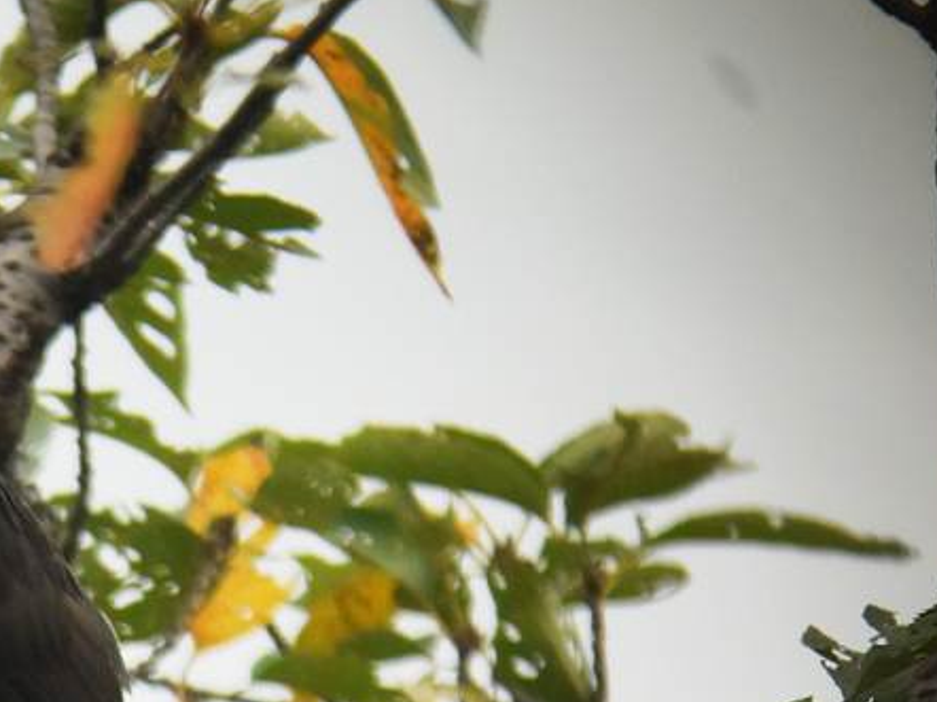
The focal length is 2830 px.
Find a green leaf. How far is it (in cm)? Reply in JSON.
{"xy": [779, 533], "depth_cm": 100.9}
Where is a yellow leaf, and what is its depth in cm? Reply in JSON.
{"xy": [378, 138], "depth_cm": 104.7}
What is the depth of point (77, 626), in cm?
110.0
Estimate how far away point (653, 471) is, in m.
1.020
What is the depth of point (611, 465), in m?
1.019
